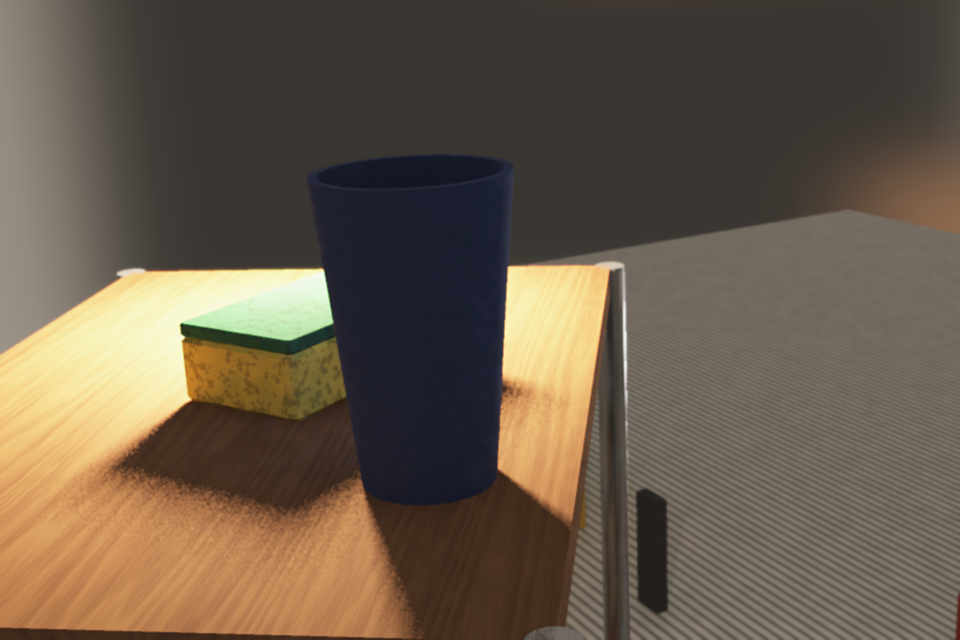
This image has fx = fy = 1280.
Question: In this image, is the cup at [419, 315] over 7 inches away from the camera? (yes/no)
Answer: Yes.

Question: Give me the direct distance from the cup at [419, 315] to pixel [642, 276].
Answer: I'd say 211 inches.

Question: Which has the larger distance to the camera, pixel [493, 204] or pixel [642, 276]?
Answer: I think pixel [642, 276].

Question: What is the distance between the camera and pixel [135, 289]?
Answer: Pixel [135, 289] sits about 28 inches away.

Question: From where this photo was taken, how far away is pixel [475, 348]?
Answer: Looks like 16 inches.

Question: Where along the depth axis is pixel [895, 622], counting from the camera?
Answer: The depth is 109 inches.

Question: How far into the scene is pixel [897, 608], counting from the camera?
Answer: Close to 111 inches.

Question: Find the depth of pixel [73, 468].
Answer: The camera is 18 inches from pixel [73, 468].

